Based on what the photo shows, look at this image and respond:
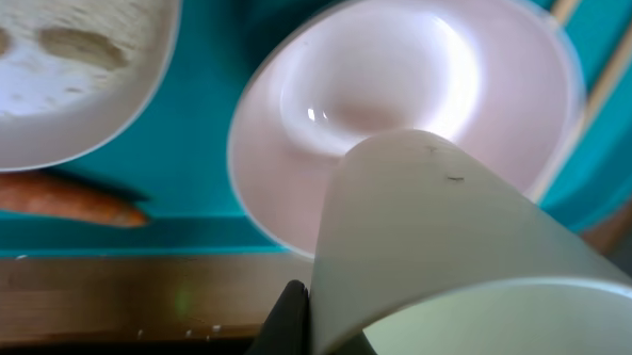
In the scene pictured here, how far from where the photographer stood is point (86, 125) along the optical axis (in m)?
0.142

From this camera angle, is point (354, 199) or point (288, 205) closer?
point (354, 199)

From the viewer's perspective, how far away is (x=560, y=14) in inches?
5.26

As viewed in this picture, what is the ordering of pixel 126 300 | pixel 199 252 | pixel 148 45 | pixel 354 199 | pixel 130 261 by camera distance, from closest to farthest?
pixel 354 199, pixel 148 45, pixel 199 252, pixel 130 261, pixel 126 300

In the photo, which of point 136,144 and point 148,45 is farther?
point 136,144

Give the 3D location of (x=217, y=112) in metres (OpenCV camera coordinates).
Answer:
(-0.045, -0.030, 0.157)

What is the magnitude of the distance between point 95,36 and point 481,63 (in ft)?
0.488

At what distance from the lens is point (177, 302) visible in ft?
0.863

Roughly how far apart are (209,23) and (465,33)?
98 mm

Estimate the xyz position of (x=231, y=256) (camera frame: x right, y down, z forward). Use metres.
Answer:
(-0.056, 0.053, 0.232)

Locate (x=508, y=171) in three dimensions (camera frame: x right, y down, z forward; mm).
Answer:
(81, -3, 145)

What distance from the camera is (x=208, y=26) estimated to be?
0.435 ft

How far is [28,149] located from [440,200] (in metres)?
0.165

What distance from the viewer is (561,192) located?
8.14 inches

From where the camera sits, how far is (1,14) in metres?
0.116

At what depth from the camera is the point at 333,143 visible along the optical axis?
0.553 ft

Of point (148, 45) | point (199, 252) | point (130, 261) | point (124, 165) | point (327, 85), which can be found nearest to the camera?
point (148, 45)

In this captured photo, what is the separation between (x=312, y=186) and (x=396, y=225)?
0.282 ft

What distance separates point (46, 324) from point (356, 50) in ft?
1.033

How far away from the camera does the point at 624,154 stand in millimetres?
182

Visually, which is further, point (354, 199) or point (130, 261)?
point (130, 261)

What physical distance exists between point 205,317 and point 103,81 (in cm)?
20.9

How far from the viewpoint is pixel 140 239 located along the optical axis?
0.196m
